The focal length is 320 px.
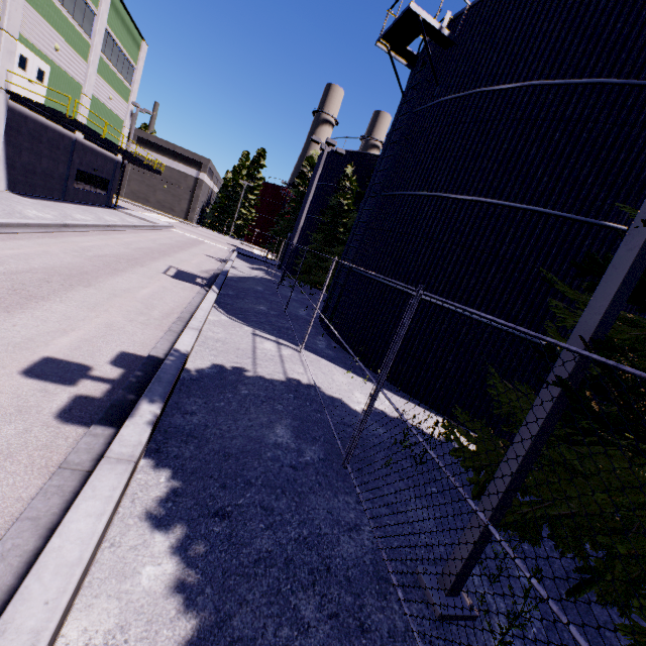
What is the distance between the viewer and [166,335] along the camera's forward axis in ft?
25.7

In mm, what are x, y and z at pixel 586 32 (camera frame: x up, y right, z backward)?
(7100, 6458, -7902)

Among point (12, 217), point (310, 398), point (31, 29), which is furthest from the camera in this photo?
point (31, 29)

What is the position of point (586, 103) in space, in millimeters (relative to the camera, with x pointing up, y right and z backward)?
(5310, 6384, -7812)

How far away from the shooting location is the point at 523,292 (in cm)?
843

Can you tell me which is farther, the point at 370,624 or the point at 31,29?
the point at 31,29

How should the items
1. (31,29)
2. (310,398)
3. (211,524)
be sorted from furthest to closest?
1. (31,29)
2. (310,398)
3. (211,524)

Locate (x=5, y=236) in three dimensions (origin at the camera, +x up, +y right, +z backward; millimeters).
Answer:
(2922, -10750, -10938)

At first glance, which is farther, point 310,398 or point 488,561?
point 310,398

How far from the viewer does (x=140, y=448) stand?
12.8 feet

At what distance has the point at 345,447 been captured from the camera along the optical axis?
231 inches

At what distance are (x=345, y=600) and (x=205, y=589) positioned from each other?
140 cm

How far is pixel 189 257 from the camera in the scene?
2084 cm

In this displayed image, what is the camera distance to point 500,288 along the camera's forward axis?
869 centimetres

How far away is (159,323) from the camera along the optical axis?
8.59 metres

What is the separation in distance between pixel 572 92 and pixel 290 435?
1050 cm

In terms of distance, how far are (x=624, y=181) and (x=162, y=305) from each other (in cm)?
1255

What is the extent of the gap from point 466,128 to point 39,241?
49.7 ft

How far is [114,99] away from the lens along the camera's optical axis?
90.0ft

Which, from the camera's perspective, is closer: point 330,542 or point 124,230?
point 330,542

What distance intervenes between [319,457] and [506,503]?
279cm

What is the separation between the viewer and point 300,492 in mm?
4496

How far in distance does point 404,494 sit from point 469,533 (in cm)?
177
